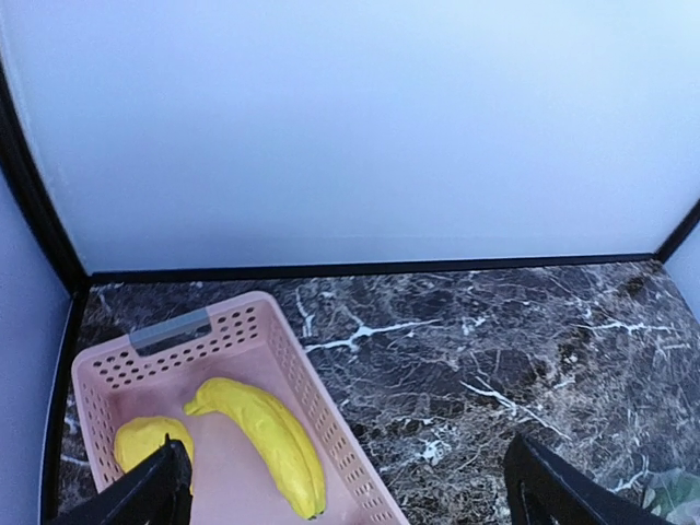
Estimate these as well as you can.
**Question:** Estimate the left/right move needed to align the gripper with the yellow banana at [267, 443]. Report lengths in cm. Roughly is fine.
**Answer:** Left by 6 cm.

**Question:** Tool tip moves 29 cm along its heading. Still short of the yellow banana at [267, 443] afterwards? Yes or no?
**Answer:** No.

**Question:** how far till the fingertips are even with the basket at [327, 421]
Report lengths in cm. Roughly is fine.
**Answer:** 16 cm.

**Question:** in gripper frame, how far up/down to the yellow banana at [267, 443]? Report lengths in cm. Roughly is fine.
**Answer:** Down by 16 cm.

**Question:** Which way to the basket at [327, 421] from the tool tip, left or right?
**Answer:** Left.

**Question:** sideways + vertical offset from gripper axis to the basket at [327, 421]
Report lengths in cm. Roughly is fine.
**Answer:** Left by 1 cm, down by 16 cm.

